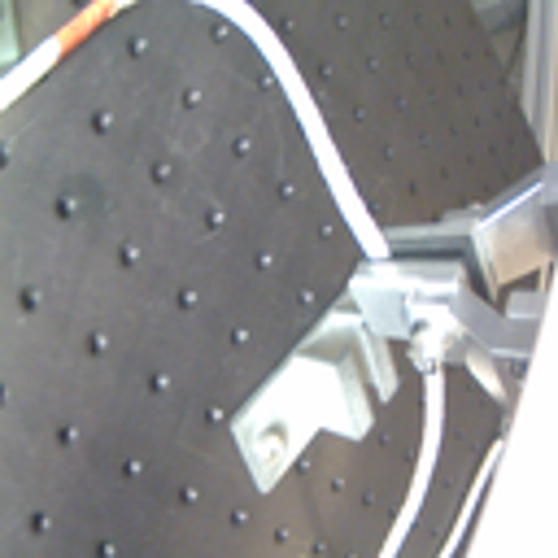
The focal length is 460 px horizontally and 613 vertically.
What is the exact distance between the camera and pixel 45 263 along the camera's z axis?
0.423 ft

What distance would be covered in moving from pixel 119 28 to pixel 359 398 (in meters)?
0.13

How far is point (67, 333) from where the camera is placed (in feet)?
0.44

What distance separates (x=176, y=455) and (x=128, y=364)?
0.101ft

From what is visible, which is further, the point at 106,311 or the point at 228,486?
the point at 228,486

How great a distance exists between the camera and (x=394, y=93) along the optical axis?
227 mm

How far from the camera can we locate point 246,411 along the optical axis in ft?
0.56

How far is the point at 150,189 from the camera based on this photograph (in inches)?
5.90

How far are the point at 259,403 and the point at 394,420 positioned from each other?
90 mm

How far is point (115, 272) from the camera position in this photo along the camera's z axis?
143 millimetres

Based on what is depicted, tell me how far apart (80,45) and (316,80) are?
10.2cm

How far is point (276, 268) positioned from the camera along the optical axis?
0.595 ft

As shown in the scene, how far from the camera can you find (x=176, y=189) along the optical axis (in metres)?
0.16

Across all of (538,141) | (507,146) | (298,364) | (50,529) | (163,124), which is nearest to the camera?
(50,529)

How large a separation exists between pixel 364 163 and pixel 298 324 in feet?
0.23

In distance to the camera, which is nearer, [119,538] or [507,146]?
[119,538]

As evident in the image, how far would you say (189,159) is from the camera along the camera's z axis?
0.521 feet

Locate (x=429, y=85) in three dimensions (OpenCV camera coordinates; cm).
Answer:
(9.0, -8.4, 24.7)

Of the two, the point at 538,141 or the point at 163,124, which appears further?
the point at 538,141

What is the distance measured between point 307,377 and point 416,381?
8.7cm

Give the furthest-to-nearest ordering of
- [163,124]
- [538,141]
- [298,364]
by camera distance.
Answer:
1. [538,141]
2. [298,364]
3. [163,124]

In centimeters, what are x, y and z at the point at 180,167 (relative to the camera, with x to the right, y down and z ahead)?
(-3.3, -2.9, 15.7)

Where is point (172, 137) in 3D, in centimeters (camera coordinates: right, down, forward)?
(-3.6, -3.7, 15.4)
